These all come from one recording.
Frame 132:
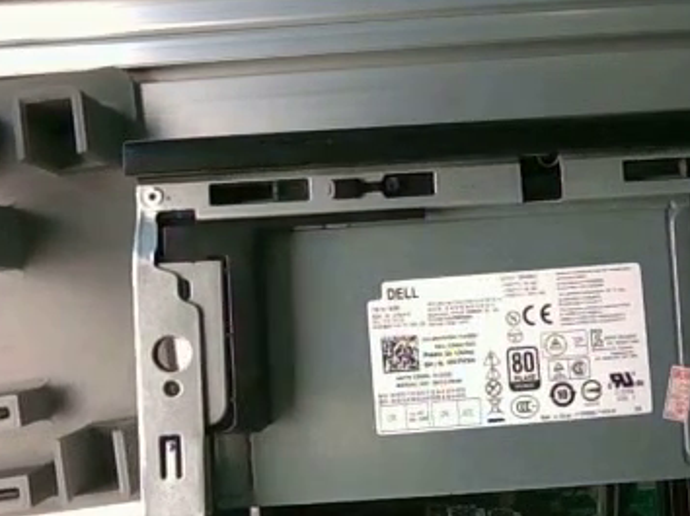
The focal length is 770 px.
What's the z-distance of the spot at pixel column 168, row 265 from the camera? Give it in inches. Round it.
8 inches
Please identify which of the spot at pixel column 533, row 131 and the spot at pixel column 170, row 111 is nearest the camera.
the spot at pixel column 533, row 131
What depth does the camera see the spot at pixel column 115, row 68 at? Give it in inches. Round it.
15 inches
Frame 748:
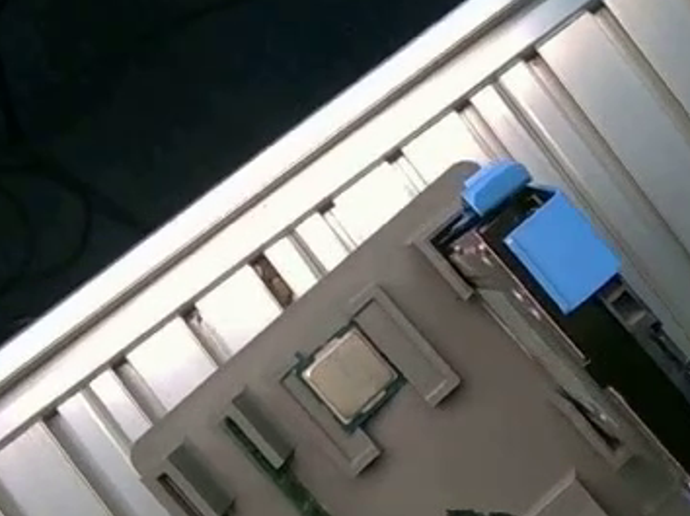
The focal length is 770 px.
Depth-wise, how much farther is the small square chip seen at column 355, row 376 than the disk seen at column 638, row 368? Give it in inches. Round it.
6 inches
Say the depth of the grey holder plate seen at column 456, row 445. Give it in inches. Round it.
14 inches
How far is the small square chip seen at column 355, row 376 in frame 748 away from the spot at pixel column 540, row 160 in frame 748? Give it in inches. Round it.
5 inches
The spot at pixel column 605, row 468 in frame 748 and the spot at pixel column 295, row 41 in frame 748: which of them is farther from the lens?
the spot at pixel column 295, row 41 in frame 748
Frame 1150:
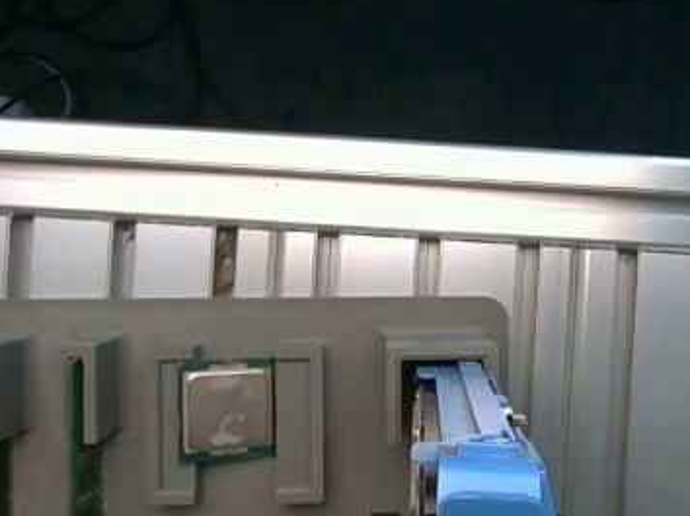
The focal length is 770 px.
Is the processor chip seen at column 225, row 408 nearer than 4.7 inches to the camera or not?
no
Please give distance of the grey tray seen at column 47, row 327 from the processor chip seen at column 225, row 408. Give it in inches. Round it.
3 inches
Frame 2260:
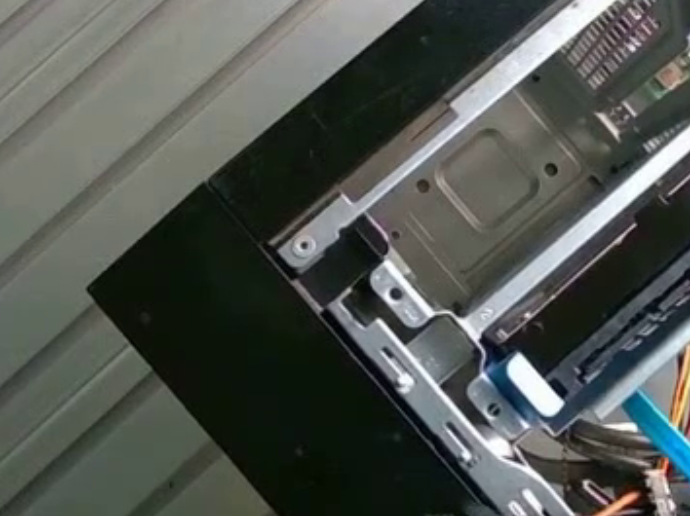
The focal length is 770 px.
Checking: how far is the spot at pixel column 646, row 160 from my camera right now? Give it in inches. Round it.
7 inches
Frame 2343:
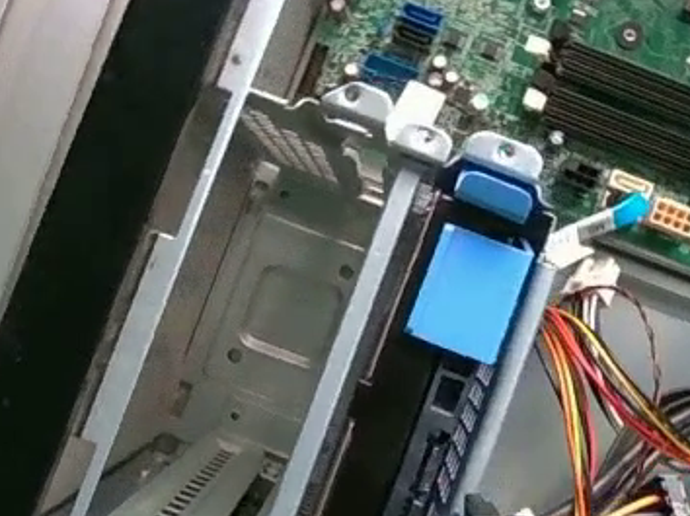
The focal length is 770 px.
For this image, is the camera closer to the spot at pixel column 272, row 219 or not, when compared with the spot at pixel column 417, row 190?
no
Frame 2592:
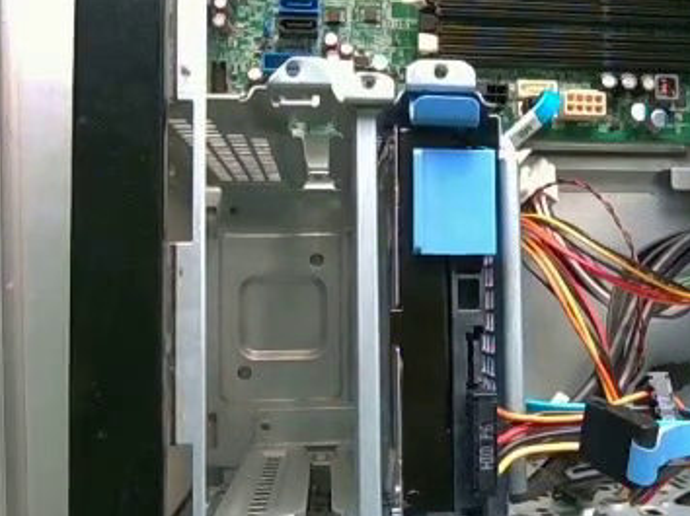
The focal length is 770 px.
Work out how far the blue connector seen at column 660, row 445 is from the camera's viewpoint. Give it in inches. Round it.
6 inches
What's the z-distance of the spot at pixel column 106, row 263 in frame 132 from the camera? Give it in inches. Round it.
15 inches
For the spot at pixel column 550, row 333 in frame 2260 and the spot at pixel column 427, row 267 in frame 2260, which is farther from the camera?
the spot at pixel column 427, row 267 in frame 2260
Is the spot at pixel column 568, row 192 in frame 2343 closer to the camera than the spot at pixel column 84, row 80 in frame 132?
yes
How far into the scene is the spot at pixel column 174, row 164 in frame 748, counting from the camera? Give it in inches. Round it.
47 inches
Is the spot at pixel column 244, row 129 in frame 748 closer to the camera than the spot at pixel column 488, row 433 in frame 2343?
no
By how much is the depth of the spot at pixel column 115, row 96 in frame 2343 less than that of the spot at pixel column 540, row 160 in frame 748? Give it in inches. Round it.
8 inches
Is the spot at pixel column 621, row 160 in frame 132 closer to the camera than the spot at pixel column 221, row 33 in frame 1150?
yes
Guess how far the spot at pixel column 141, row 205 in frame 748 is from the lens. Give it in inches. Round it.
47 inches
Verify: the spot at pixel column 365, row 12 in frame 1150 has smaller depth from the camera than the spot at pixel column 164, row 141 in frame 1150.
no
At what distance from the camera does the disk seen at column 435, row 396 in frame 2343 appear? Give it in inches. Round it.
7 inches
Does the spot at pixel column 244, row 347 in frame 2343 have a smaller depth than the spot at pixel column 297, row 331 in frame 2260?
no
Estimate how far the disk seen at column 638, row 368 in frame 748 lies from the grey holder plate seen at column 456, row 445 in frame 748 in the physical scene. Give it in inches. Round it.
6 inches
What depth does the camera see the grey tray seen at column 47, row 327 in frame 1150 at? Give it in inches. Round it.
12 inches
